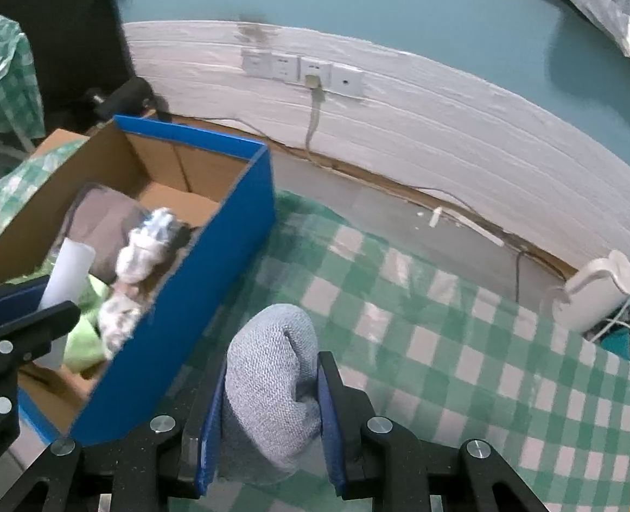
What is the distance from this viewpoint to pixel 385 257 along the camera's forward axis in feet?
1.17

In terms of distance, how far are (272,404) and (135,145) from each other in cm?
40.2

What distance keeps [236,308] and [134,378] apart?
12.5 cm

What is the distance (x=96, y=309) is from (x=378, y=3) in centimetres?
74.6

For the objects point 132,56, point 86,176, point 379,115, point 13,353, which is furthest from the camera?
point 132,56

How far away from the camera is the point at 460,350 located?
1.054 ft

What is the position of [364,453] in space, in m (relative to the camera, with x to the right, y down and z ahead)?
(0.013, 0.046, 0.069)

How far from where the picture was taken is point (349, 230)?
1.196 ft

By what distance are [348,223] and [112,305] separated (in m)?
0.26

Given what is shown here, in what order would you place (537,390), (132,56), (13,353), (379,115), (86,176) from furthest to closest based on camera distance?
1. (132,56)
2. (379,115)
3. (86,176)
4. (537,390)
5. (13,353)

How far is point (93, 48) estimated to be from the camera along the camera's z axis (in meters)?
0.75

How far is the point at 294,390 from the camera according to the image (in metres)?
0.10

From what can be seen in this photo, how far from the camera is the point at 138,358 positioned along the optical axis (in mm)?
204

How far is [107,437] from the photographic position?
7.54 inches

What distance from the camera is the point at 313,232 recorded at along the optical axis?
0.36 m

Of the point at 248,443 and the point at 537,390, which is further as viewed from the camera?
the point at 537,390

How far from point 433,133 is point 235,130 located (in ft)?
2.07

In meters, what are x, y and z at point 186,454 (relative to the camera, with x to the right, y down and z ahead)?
(-0.028, 0.045, 0.062)

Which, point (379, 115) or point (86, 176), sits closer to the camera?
point (86, 176)

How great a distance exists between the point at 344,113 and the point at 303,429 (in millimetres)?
856

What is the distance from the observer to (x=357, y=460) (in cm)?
6.6

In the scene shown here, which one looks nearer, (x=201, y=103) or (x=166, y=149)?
(x=166, y=149)

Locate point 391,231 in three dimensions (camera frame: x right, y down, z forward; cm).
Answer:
(20.4, -6.7, 87.8)
